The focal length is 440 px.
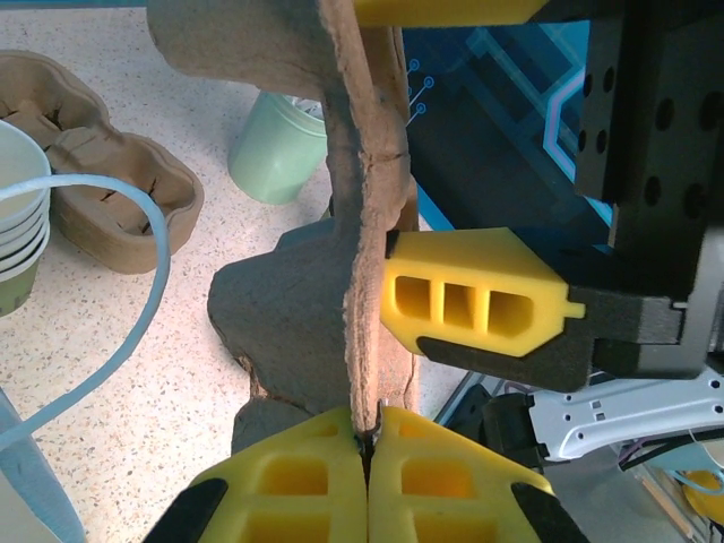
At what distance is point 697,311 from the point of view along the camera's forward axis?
8.4 cm

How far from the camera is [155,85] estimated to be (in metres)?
0.574

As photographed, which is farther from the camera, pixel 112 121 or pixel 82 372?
pixel 112 121

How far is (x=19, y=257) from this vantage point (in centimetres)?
29.4

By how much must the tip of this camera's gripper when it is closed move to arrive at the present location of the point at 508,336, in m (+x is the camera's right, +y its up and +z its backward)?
(0.032, 0.019, -0.006)

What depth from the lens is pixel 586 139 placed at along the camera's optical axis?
0.428 feet

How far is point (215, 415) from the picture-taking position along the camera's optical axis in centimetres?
42.6

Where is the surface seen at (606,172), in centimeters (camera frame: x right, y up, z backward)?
(6.6, 2.7, -11.8)

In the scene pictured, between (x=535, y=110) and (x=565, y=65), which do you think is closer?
(x=565, y=65)

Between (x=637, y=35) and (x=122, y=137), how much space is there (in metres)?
0.412

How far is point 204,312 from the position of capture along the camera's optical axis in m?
0.467

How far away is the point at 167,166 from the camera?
411 millimetres

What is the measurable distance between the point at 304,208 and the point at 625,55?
1.723 ft

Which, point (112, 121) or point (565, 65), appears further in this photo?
point (565, 65)

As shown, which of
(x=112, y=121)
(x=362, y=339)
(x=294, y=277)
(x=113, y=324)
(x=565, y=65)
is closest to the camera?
(x=362, y=339)

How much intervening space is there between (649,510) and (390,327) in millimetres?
811

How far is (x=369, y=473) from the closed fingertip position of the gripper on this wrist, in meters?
0.027

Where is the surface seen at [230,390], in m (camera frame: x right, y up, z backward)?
(-0.133, -0.121, -0.444)

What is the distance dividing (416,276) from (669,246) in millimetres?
54

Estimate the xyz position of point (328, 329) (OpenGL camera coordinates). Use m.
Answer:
(-0.008, -0.014, -0.102)

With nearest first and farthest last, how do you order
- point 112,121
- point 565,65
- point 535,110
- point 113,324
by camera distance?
1. point 113,324
2. point 112,121
3. point 565,65
4. point 535,110

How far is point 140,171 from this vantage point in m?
0.415

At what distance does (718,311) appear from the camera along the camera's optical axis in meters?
0.085

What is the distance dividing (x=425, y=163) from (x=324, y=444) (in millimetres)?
739

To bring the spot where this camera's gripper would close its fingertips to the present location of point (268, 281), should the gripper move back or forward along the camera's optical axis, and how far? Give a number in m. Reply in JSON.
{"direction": "forward", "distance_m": 0.025}

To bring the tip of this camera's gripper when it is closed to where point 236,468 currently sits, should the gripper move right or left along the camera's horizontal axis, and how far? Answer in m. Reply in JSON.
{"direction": "left", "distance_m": 0.020}

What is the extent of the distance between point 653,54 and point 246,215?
0.501m
